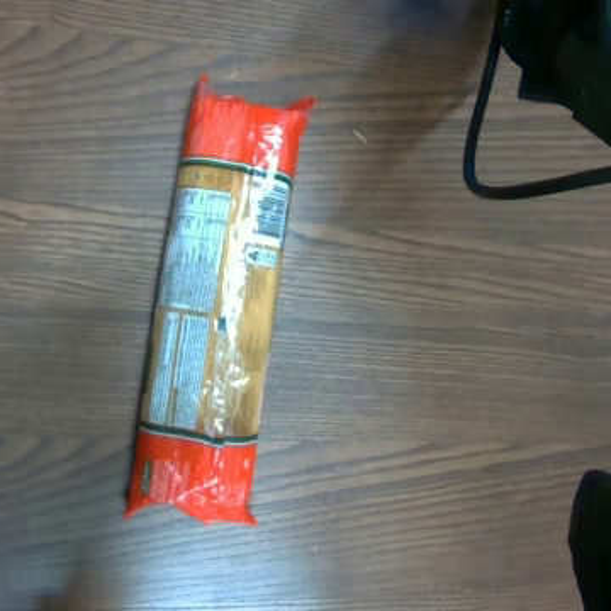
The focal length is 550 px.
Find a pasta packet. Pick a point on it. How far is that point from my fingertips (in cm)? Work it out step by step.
Where the fingertips would meet: pixel (267, 502), depth ≈ 9.5 cm
Pasta packet: pixel (194, 467), depth ≈ 36.0 cm
Ahead = object depth - fingertip depth = 36.0 - 9.5 = 26.5 cm
Right of the fingertips ≈ -5.0 cm
Down from the fingertips ≈ 7.1 cm
Straight-line distance = √(ahead² + right² + down²) = √(26.5² + (-5.0)² + 7.1²) = 27.9 cm
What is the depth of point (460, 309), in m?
0.434
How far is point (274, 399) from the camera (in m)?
0.409
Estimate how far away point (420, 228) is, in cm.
42.7
